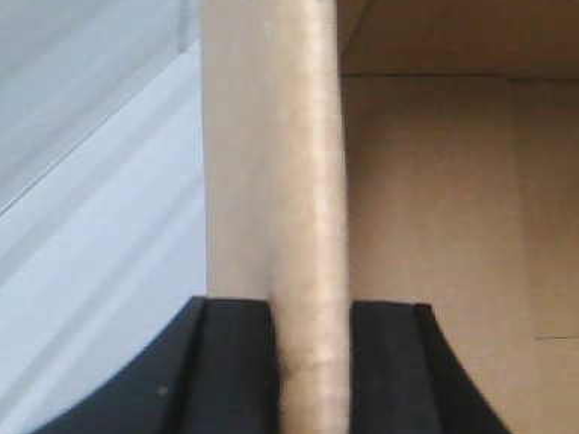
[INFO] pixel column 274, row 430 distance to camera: 8.5 cm
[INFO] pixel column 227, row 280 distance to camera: 15.2 cm
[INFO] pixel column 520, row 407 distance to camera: 34.5 cm
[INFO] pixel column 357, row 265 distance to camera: 35.0 cm
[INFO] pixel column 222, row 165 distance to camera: 17.8 cm
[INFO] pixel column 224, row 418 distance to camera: 8.1 cm
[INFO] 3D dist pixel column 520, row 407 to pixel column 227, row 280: 23.8 cm
